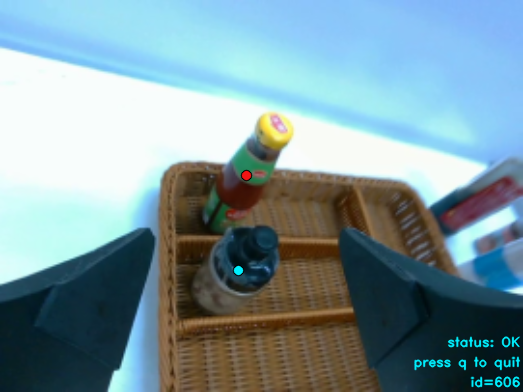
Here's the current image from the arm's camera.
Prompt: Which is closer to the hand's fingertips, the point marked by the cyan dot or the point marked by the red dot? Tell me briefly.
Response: Pretty sure it's the point marked by the cyan dot.

